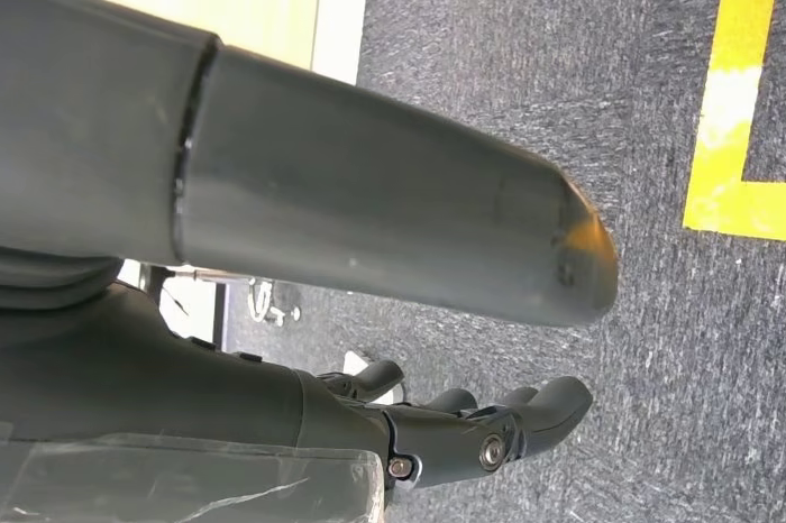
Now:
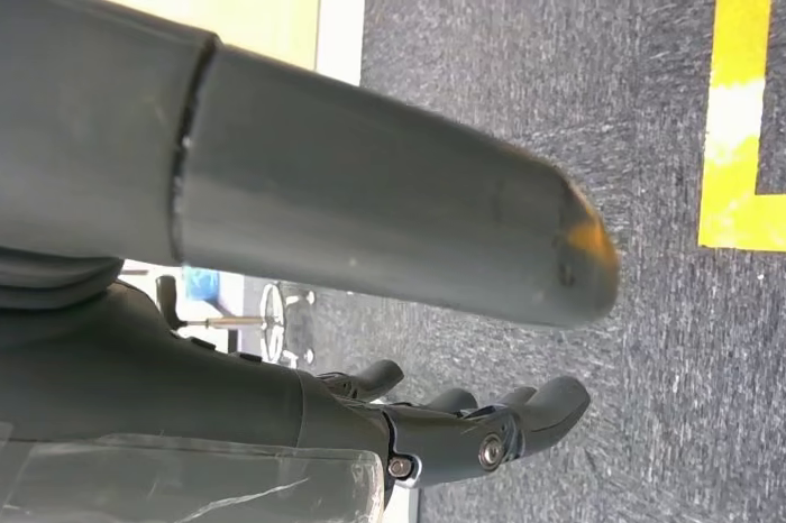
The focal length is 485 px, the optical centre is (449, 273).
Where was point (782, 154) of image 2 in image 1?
[771, 142]
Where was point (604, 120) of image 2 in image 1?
[602, 96]
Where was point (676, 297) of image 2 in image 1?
[656, 277]
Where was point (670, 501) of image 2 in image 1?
[634, 469]
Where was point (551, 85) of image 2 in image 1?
[553, 57]
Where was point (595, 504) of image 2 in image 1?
[563, 469]
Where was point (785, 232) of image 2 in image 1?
[766, 220]
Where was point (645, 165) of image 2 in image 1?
[638, 144]
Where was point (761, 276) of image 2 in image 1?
[739, 261]
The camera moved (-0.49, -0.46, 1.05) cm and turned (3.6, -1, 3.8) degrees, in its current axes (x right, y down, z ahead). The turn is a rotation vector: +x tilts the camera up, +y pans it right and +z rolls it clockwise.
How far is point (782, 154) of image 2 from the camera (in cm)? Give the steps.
Match in image 1: (771, 142)
Lens distortion: small
Corrected for the turn = (771, 142) rotated by (-3.6, 1, -3.8) degrees = (770, 152)
Shift in x = 770 - 782 = -12 px
Pixels from centre = 770 - 449 = 321 px
Depth = (focal length * move right - pixels from centre * move ahead) / shift = (485 * (-0.49) - 321 * 1.05) / (-12) = (-237.65 - 337.05) / (-12) = -574.7 / (-12) = 47.9 cm
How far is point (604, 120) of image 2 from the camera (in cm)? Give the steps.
Match in image 1: (602, 96)
Lens distortion: small
Corrected for the turn = (602, 96) rotated by (-3.6, 1, -3.8) degrees = (597, 119)
Shift in x = 597 - 604 = -7 px, too small to triangulate
Depth ~ 63.1 cm
